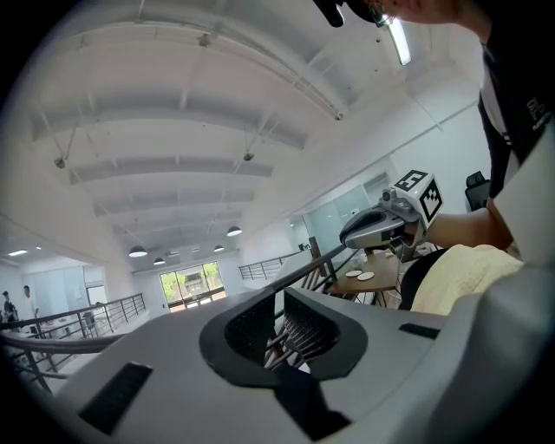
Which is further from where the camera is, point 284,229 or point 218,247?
point 218,247

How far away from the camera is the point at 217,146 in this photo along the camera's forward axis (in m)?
2.582

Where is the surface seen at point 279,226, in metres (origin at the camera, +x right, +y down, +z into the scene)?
(0.083, 0.130, 4.846)

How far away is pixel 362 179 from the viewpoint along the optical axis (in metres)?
3.775

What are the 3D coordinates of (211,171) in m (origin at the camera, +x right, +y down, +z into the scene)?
(-1.738, -1.369, 3.095)

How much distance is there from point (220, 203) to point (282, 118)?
3370mm

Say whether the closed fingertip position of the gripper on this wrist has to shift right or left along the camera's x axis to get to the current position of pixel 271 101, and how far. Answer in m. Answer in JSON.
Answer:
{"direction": "left", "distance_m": 0.110}

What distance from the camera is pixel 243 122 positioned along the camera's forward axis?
2177 mm

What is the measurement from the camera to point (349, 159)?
2527mm

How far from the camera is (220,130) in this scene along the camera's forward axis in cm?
218.1

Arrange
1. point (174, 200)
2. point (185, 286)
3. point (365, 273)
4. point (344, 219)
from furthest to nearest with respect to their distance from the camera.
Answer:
point (185, 286) → point (344, 219) → point (174, 200) → point (365, 273)

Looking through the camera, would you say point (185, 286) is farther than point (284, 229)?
Yes

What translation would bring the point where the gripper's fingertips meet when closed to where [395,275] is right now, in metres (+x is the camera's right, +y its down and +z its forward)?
(0.947, 0.367, 0.692)

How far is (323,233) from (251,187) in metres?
3.573

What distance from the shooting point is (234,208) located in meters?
5.656

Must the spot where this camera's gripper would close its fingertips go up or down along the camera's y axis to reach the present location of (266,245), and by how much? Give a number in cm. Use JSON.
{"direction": "down", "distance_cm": 94.6}

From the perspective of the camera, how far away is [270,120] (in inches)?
90.71

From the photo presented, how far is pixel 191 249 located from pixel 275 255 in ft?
14.560

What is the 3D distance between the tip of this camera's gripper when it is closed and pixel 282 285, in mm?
1054

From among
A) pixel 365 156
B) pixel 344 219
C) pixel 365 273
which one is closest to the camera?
pixel 365 273

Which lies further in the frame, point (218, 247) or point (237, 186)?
point (218, 247)

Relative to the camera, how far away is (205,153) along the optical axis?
2.634 meters

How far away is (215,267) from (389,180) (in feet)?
29.052

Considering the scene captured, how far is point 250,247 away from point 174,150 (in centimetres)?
553.1

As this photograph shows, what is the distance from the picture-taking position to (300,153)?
11.276 ft

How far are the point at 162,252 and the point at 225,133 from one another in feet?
20.815

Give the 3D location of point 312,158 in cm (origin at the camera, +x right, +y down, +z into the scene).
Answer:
(93.3, -173.0, 320.6)
